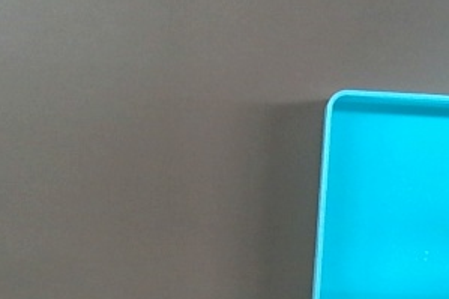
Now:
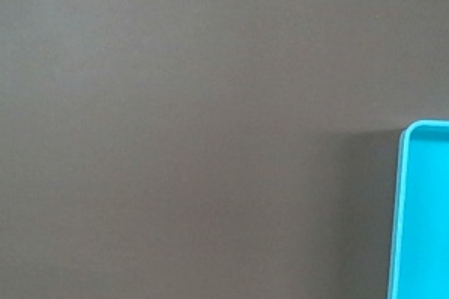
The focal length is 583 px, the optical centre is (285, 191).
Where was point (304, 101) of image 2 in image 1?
[225, 70]
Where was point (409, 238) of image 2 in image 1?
[334, 210]
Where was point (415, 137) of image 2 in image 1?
[338, 108]
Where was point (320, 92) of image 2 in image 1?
[242, 61]
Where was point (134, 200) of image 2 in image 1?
[46, 175]
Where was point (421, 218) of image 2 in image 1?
[346, 191]
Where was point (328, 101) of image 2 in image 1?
[250, 71]
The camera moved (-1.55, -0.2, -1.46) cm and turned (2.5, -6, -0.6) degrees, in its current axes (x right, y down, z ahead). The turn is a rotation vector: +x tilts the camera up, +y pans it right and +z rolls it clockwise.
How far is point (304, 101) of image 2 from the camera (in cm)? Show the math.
Match in image 1: (225, 70)
Lens distortion: small
Corrected for the turn = (225, 70) rotated by (-2.5, 6, 0.6) degrees = (288, 97)
Shift in x = 288 − 304 = -16 px
Pixels from centre = 288 − 285 = 3 px
Depth = (focal length × move right − pixels from centre × move ahead) ÷ shift = (583 × (-1.55) − 3 × (-1.46)) ÷ (-16) = (-903.65 − (-4.38)) ÷ (-16) = -899.27 ÷ (-16) = 56.2 cm
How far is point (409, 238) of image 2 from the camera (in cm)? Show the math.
Match in image 1: (334, 210)
Lens distortion: small
Corrected for the turn = (334, 210) rotated by (-2.5, 6, 0.6) degrees = (396, 237)
Shift in x = 396 − 409 = -13 px
Pixels from centre = 396 − 285 = 111 px
Depth = (focal length × move right − pixels from centre × move ahead) ÷ shift = (583 × (-1.55) − 111 × (-1.46)) ÷ (-13) = (-903.65 − (-162.06)) ÷ (-13) = -741.59 ÷ (-13) = 57.0 cm
